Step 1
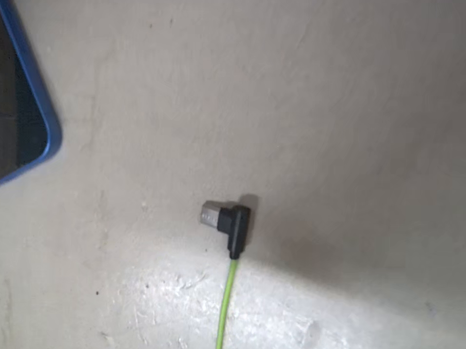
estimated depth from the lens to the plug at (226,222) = 13.3 cm
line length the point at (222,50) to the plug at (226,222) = 6.3 cm
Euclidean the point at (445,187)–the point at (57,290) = 17.9 cm
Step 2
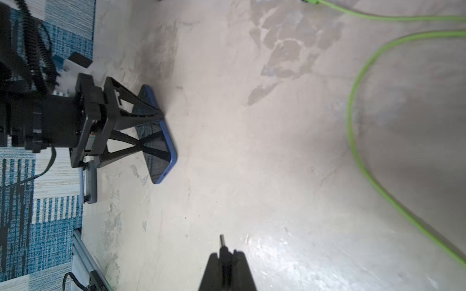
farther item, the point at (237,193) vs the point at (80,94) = The point at (80,94)
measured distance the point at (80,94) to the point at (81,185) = 33.0 cm
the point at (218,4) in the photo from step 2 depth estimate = 24.4 cm
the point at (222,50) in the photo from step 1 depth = 13.3 cm
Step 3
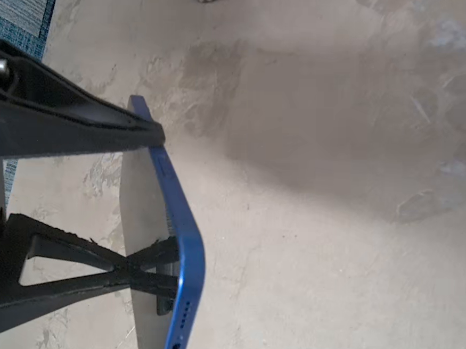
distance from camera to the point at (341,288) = 22.6 cm
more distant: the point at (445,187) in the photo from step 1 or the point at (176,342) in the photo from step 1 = The point at (176,342) in the photo from step 1
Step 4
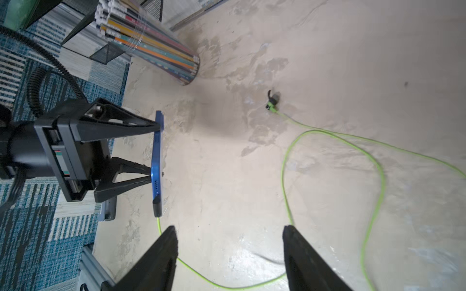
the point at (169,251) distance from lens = 8.4 cm
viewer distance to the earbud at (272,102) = 27.1 cm
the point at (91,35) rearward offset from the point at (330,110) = 36.1 cm
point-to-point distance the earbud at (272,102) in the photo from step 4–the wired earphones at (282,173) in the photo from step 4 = 11.0 cm
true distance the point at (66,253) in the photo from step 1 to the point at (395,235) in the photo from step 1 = 14.9 cm
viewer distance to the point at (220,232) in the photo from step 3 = 28.9 cm
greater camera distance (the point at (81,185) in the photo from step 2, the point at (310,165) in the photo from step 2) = The point at (81,185) in the photo from step 2
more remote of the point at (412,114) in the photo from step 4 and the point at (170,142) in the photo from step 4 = The point at (170,142) in the photo from step 4
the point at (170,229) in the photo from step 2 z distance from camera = 27.9 cm
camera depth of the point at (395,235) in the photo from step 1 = 12.4 cm
